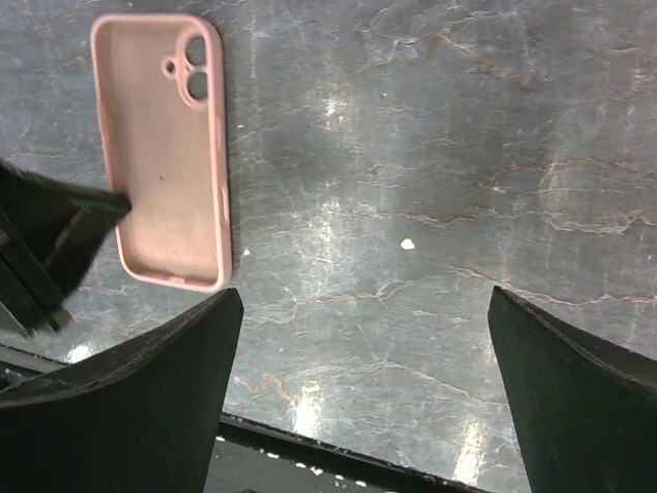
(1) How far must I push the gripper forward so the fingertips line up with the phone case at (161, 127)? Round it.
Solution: About 5in along the axis.
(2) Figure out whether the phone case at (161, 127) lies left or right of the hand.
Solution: Left, no doubt.
